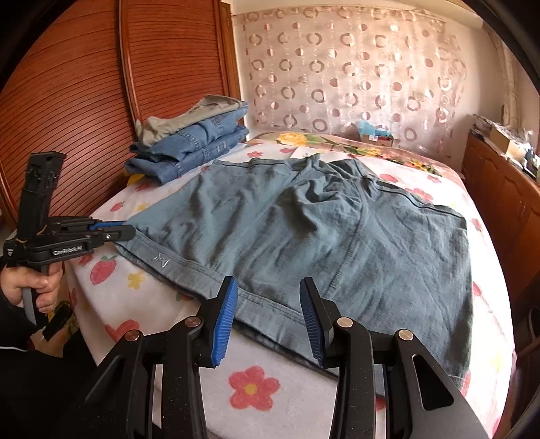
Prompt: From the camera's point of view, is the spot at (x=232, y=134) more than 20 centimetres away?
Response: Yes.

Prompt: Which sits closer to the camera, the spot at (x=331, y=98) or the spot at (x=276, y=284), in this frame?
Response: The spot at (x=276, y=284).

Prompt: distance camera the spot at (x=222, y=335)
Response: Approx. 8.1 centimetres.

